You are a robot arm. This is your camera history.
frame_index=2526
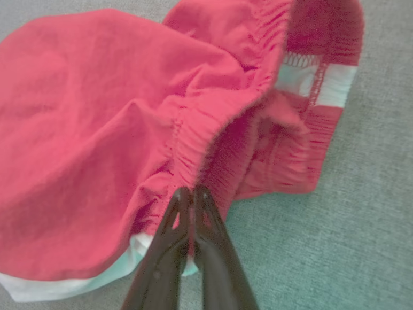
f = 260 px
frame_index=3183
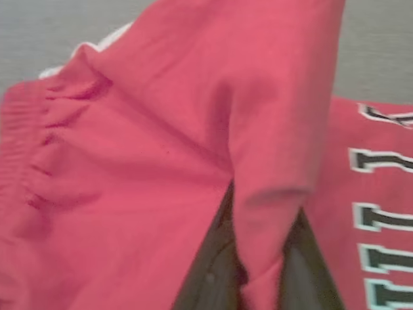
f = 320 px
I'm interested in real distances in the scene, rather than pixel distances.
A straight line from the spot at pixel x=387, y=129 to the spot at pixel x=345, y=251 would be 7.7cm long.
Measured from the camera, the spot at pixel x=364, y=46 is 24.5cm away.
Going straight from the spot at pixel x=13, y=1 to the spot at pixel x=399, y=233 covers 31.0cm.
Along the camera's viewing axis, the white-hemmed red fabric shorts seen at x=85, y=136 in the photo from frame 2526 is 12.8cm out.
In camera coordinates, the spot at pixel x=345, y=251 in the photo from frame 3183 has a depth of 14.5cm.
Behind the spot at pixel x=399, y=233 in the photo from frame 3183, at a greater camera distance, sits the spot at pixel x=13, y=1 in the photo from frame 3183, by 11.4cm.
